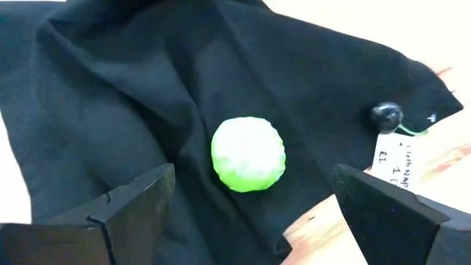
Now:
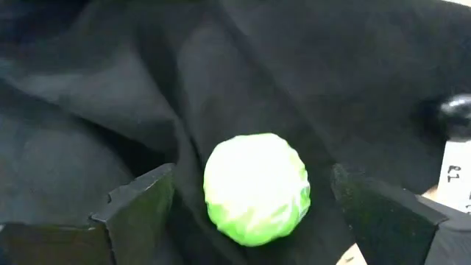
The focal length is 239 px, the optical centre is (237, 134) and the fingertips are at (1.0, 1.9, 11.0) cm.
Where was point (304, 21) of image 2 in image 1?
[285, 44]
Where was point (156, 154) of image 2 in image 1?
[176, 128]
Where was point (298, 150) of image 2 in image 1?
[278, 129]
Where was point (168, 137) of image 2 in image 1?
[185, 116]
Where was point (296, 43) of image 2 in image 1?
[279, 58]
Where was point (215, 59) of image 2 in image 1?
[223, 63]
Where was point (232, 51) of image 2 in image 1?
[235, 59]
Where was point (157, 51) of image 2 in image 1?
[181, 54]
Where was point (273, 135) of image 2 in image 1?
[261, 119]
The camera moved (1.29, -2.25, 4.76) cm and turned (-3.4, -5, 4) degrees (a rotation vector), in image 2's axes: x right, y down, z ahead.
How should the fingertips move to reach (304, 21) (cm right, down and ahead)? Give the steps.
Same point in image 1: (285, 44)
Lens distortion: small
With the camera's turn undone = (285, 44) rotated by (3.4, 5, -4) degrees = (301, 21)
Parallax in x = 301 − 304 = -3 px, too small to triangulate
Estimated depth ≈ 12.4 cm
Right of the camera = (x − centre x) × depth / focal length = (304 − 237) × 12.4 / 239 = 3.5 cm
Down from the camera = (y − centre y) × depth / focal length = (21 − 134) × 12.4 / 239 = -5.9 cm
Offset = (right, down, depth) − fingertips = (3.5, -5.9, 12.4) − (1.0, 1.9, 11.0) = (2.5, -7.8, 1.4) cm
Between the fingers? no
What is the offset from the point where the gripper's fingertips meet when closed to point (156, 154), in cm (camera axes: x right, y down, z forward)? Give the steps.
Same point in image 1: (176, 128)
Lens distortion: small
With the camera's turn undone = (176, 128) rotated by (3.4, 5, -4) degrees = (197, 118)
Parallax in x = 197 − 156 = 41 px
Pixels from centre = 197 − 237 = -40 px
Depth = (focal length × move right − pixels from centre × move ahead) / parallax = (239 × 1.29 − (-40) × 4.76) / 41 = (308.31 − (-190.4)) / 41 = 498.71 / 41 = 12.2 cm
Right of the camera = (x − centre x) × depth / focal length = (156 − 237) × 12.2 / 239 = -4.1 cm
Down from the camera = (y − centre y) × depth / focal length = (154 − 134) × 12.2 / 239 = 1.0 cm
Offset = (right, down, depth) − fingertips = (-4.1, 1.0, 12.2) − (1.0, 1.9, 11.0) = (-5.1, -0.9, 1.2) cm
Between the fingers? no
